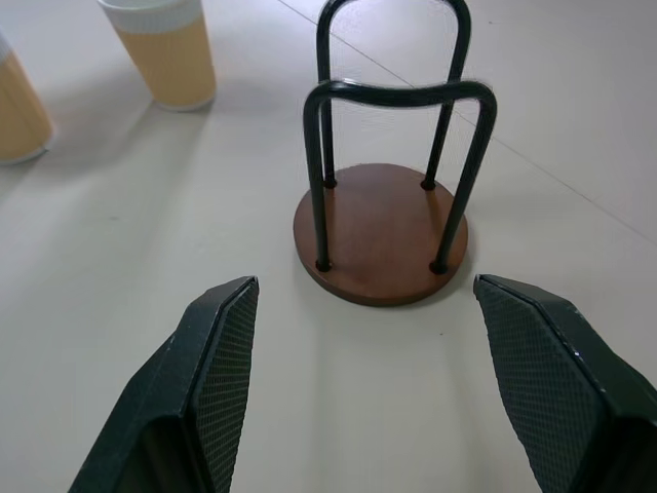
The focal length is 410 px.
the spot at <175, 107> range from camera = 33 cm.
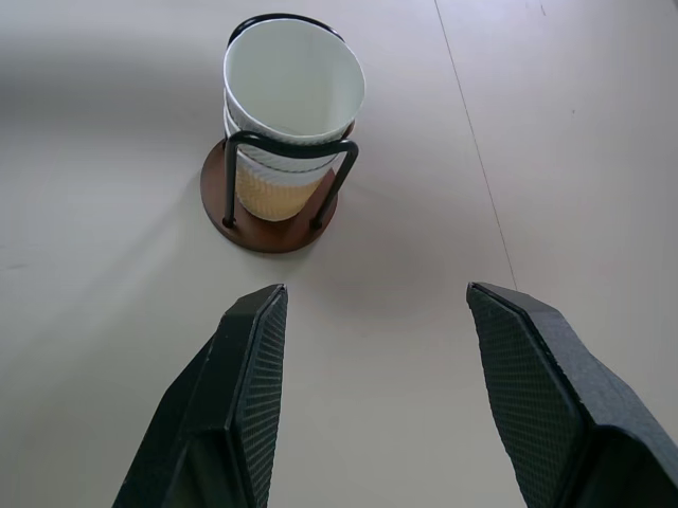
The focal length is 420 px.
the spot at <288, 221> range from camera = 31 cm.
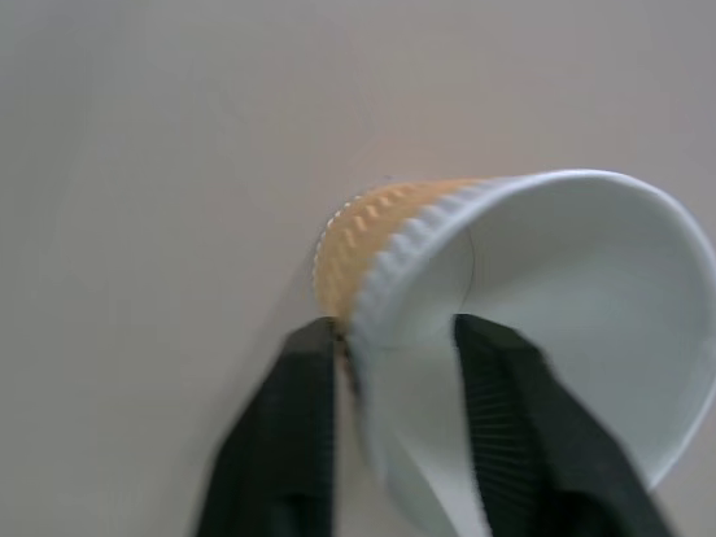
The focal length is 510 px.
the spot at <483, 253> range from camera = 15 cm.
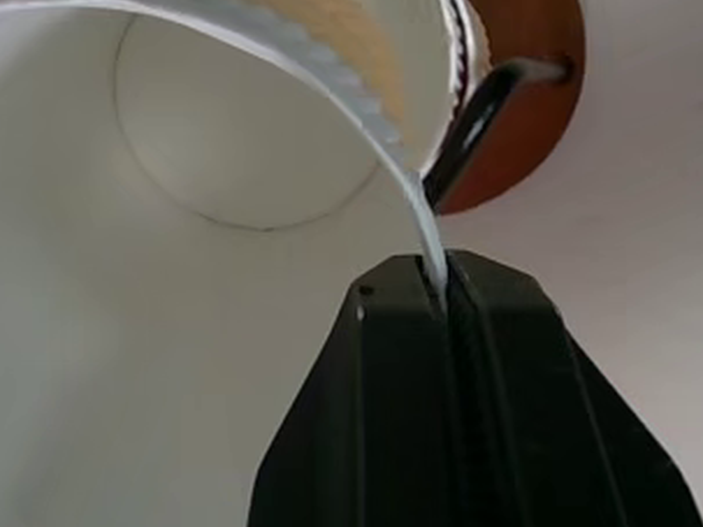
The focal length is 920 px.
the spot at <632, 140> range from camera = 29 cm.
